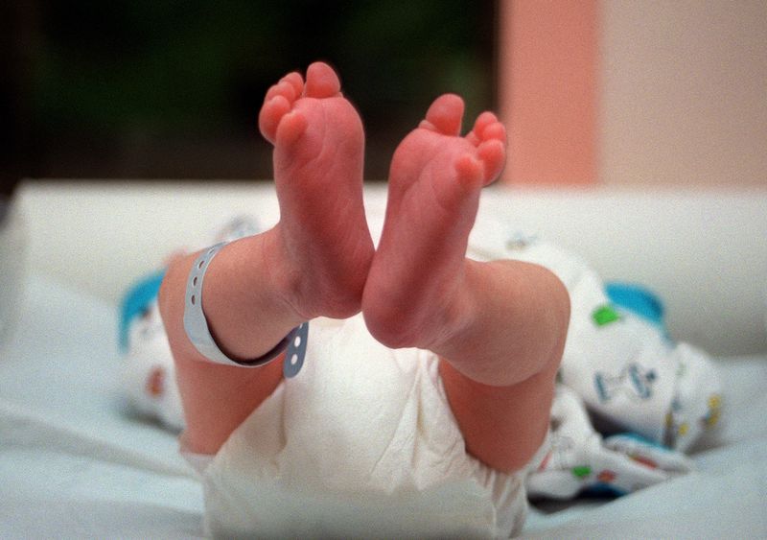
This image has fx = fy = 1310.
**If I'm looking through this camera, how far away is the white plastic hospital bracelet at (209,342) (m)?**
Around 0.395 metres

